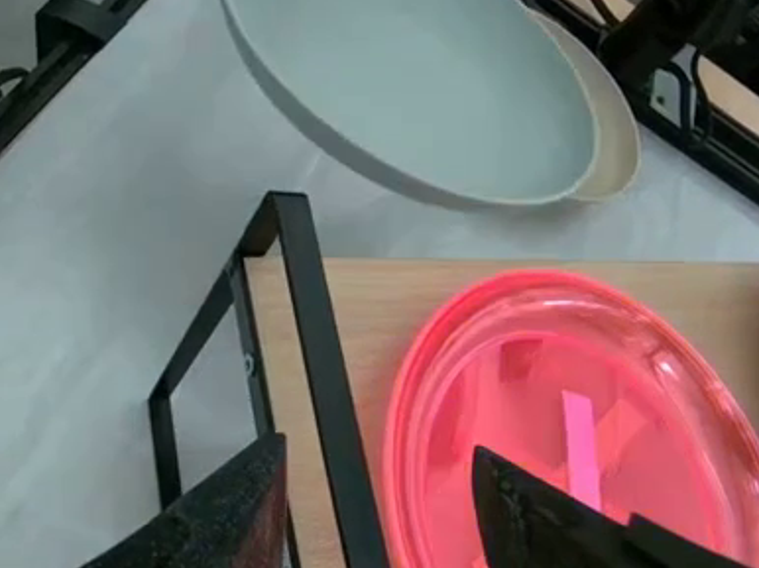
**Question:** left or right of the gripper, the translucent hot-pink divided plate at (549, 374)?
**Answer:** Right.

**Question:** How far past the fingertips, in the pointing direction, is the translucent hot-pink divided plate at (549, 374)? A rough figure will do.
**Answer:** Roughly 106 mm ahead of the tips.

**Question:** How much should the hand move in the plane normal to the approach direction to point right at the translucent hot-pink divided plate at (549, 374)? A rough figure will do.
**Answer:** Move the gripper 72 mm to the right and 30 mm down.

